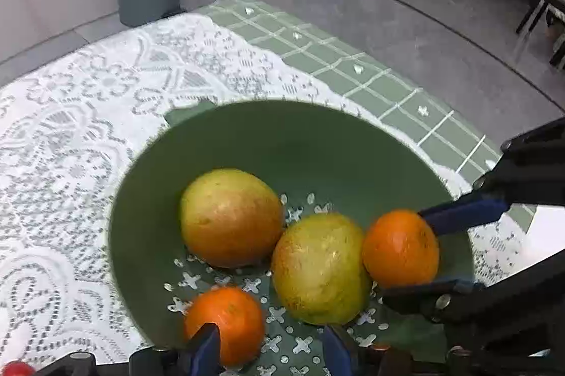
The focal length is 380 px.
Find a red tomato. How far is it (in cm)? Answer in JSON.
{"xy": [16, 369], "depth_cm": 17.6}
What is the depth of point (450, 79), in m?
1.277
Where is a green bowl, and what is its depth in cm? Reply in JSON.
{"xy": [320, 158], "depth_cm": 26.4}
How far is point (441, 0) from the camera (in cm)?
192.6
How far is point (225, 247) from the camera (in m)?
0.218
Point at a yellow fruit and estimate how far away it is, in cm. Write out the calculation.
Location: (230, 215)
Opposite edges: (180, 218), (283, 218)
Apparent size = 283 - 180 = 103 px
True size ~ 6.3 cm
Depth = focal length * true size / apparent size = 380 * 6.3 / 103 = 23.2 cm
